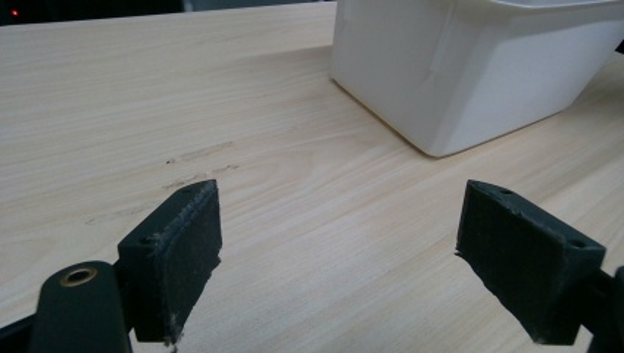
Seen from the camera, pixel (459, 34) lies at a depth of 20cm.
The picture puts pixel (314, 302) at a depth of 17cm.
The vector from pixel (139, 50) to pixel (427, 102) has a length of 31cm.
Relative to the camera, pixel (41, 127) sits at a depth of 25cm.
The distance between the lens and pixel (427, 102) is 24cm.
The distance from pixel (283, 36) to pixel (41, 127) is 28cm.
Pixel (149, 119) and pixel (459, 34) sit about 24cm from each other.
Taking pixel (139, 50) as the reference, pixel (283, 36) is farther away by 7cm.
